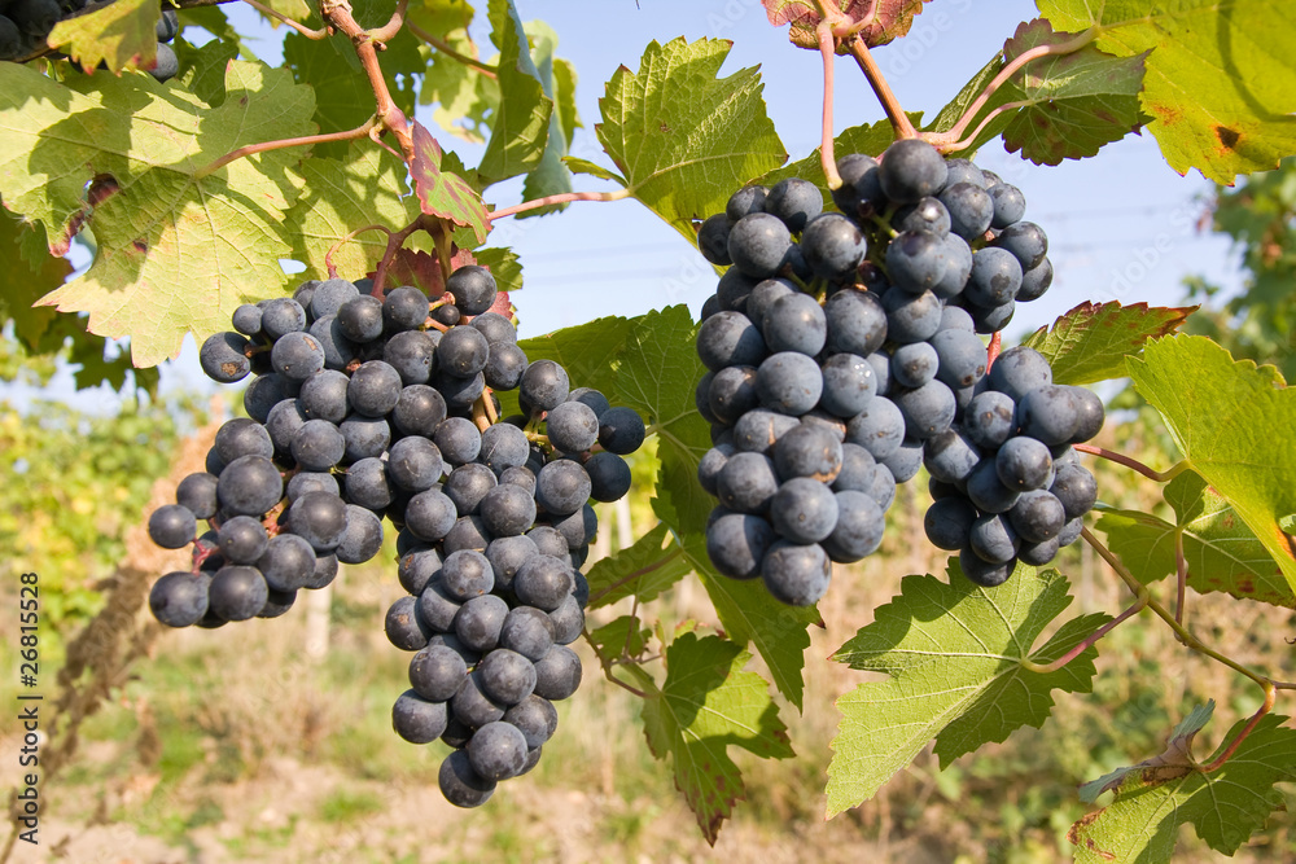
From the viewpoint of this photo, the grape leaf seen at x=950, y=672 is 31.2 cm away.
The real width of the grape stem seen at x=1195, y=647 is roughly 0.3 cm.
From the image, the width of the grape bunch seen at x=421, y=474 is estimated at 12.4 cm.
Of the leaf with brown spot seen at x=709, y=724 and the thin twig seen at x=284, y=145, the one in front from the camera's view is the thin twig.
